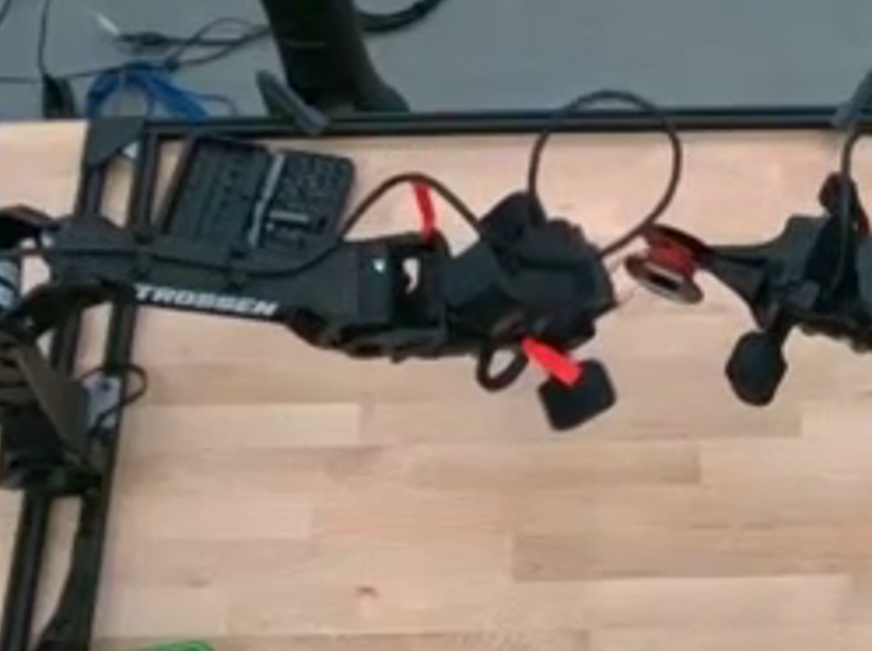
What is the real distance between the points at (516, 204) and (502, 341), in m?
0.120
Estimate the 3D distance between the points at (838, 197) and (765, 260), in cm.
7.3
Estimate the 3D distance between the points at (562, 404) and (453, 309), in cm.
14.2
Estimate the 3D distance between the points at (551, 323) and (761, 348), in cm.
15.7
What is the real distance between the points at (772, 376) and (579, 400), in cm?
14.5
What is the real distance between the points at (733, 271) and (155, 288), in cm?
42.3
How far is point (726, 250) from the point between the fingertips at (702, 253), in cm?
2.4
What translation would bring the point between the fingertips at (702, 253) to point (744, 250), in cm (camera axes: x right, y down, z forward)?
2.9, -0.2, -2.4
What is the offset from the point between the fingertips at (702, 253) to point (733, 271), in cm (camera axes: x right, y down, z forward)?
2.0, 1.4, -3.1
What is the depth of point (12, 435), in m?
0.882
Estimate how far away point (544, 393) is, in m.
0.873
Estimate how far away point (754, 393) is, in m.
0.823
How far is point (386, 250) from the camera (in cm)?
77.2
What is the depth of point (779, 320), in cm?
83.5
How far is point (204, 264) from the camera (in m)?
0.711
